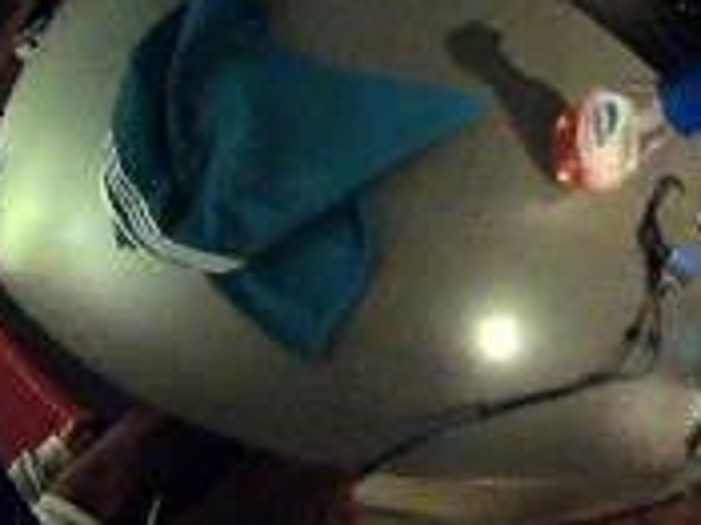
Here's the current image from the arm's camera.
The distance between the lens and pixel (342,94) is 11.4 inches.
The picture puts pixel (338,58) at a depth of 12.0 inches.
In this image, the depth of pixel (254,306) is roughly 11.7 inches.
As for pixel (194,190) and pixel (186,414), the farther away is pixel (186,414).
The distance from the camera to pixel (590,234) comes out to 12.1 inches.
